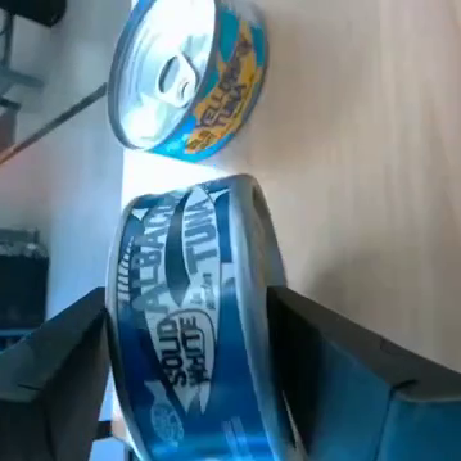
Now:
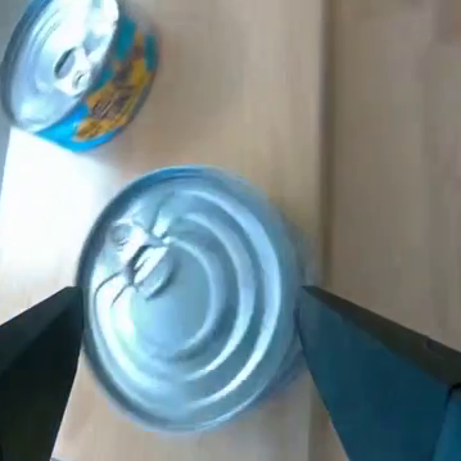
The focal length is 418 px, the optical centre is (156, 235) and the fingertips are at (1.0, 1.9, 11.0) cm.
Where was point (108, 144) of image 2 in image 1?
[223, 151]
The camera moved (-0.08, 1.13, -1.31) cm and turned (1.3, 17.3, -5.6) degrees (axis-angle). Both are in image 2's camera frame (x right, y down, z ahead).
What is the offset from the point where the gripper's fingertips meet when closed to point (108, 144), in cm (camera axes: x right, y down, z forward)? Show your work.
Match in image 1: (223, 151)
Lens distortion: small
With the camera's turn undone = (223, 151) rotated by (-1.3, -17.3, 5.6) degrees = (103, 162)
Shift in y = 162 − 144 = 18 px
Pixels from centre = 162 − 235 = -73 px
Depth = (focal length × move down − pixels from centre × move ahead) / shift = (418 × 1.13 − (-73) × (-1.31)) / 18 = (472.34 − 95.63) / 18 = 376.71 / 18 = 20.9 cm
Right of the camera = (x − centre x) × depth / focal length = (108 − 156) × 20.9 / 418 = -2.4 cm
Down from the camera = (y − centre y) × depth / focal length = (144 − 235) × 20.9 / 418 = -4.5 cm
From the fingertips = (right, down, depth) − fingertips = (-2.4, -4.5, 20.9) − (1.0, 1.9, 11.0) = (-3.4, -6.4, 9.9) cm
Between the fingers? no
